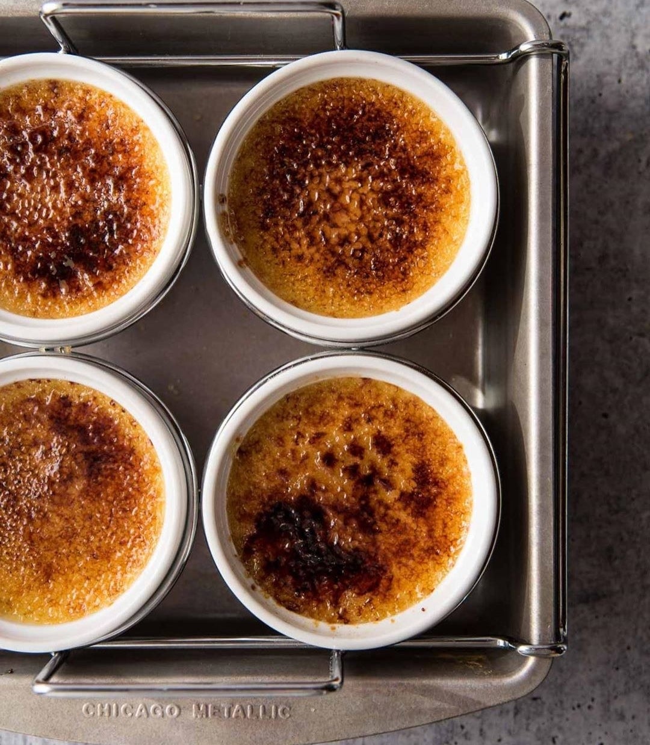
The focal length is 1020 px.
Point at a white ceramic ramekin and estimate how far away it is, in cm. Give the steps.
Pixel: (476, 526)
Endpoints: (224, 421), (481, 573)
Size in pixels = sqrt((481 - 224)**2 + (573 - 421)**2) = 299 px
Actual size ~ 9.1 cm
Distance = focal length * actual size / size in pixels = 1020 * 9.1 / 299 = 31.0 cm
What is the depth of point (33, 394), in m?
0.321
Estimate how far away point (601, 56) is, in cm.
34.9
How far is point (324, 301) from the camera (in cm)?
31.9
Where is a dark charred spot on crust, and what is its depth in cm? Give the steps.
Pixel: (309, 553)
Endpoints: (256, 523), (377, 588)
Size in pixels = sqrt((377 - 256)**2 + (588 - 523)**2) = 137 px
Actual size ~ 4.3 cm
Distance = focal length * actual size / size in pixels = 1020 * 4.3 / 137 = 32.0 cm
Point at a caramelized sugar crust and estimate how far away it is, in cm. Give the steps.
Pixel: (348, 500)
Endpoints: (265, 592), (431, 409)
Size in pixels = sqrt((431 - 265)**2 + (592 - 409)**2) = 247 px
Actual size ~ 7.7 cm
Distance = focal length * actual size / size in pixels = 1020 * 7.7 / 247 = 31.8 cm
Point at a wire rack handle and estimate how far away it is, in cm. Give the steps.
Pixel: (186, 686)
Endpoints: (34, 679), (342, 670)
Size in pixels = sqrt((342 - 34)**2 + (679 - 670)**2) = 308 px
Actual size ~ 9.3 cm
Distance = focal length * actual size / size in pixels = 1020 * 9.3 / 308 = 30.8 cm
